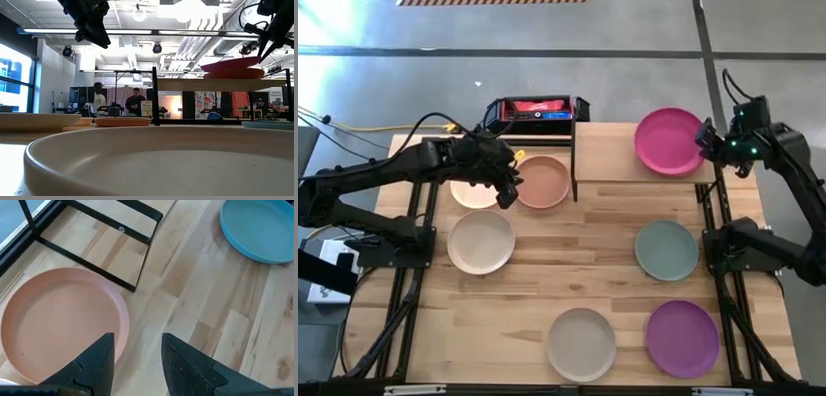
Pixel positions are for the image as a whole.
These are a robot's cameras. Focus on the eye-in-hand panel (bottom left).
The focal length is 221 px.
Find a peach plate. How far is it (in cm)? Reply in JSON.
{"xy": [62, 323], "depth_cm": 34.2}
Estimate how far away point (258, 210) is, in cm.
48.3
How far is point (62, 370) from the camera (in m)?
0.068
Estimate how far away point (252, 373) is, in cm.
34.0
